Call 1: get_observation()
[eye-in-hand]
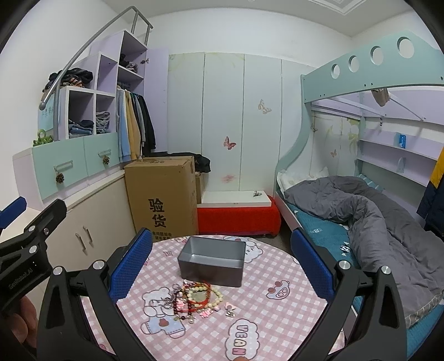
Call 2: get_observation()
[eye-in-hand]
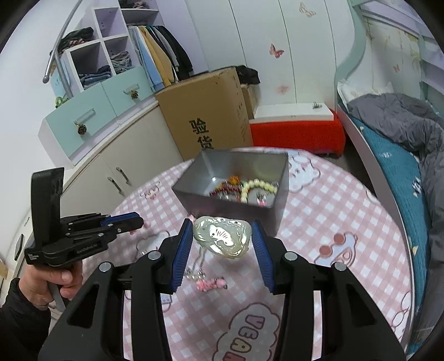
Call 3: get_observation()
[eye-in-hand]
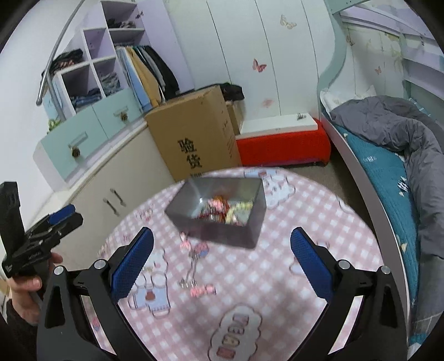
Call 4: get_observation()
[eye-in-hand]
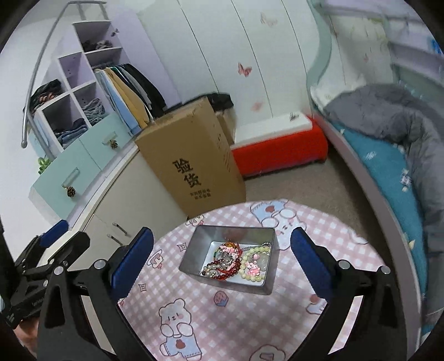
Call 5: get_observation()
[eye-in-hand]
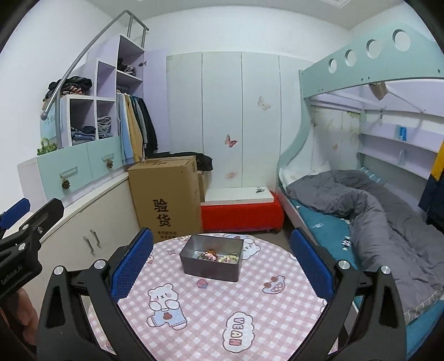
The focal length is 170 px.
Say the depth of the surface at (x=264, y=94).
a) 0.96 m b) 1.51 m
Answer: b
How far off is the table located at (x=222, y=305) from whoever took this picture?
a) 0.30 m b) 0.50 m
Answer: a
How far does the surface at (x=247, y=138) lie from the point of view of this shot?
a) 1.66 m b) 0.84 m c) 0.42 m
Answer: a
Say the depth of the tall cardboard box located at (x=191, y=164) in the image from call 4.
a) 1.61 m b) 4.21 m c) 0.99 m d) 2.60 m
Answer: c
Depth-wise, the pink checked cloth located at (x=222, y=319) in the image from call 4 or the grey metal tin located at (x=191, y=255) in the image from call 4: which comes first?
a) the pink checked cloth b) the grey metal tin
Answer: a
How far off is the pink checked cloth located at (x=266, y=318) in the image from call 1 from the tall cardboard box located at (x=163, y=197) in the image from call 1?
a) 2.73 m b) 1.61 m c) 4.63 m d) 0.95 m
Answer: d
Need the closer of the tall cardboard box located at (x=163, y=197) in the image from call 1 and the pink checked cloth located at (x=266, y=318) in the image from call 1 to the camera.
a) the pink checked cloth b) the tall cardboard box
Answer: a
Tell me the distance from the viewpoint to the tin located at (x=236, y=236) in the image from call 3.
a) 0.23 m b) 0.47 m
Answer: a
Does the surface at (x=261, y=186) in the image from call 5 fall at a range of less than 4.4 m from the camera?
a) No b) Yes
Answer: b
